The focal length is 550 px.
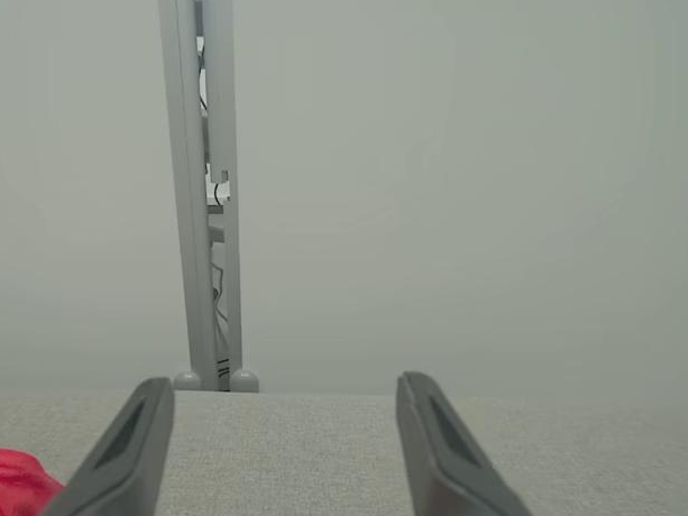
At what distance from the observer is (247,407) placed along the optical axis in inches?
15.37

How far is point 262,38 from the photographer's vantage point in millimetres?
605

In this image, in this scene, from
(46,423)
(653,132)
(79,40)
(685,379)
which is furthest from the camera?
(685,379)

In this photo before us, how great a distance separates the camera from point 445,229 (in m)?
0.684

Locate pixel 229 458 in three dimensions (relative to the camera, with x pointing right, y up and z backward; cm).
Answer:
(-7.0, -12.4, -33.1)

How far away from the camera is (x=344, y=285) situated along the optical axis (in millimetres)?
699

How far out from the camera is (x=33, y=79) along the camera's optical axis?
1.947 ft

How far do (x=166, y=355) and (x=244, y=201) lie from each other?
233mm

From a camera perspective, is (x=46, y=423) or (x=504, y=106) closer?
(x=46, y=423)

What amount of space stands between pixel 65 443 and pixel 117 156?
0.384 metres

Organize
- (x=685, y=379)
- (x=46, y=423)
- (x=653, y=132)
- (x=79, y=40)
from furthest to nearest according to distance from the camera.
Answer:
(x=685, y=379)
(x=653, y=132)
(x=79, y=40)
(x=46, y=423)

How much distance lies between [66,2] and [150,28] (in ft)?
0.303

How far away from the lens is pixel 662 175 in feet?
2.223

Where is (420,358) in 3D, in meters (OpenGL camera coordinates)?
(0.098, -0.132, -0.734)

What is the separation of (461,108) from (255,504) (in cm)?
49.3

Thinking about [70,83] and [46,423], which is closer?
[46,423]

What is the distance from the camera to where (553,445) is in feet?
1.154

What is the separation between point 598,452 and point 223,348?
497mm

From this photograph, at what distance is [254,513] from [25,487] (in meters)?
0.119

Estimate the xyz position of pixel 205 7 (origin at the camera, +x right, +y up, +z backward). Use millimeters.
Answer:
(-148, 267, -596)

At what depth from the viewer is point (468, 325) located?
2.380 feet

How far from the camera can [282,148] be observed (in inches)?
25.29

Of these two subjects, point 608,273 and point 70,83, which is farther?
point 608,273
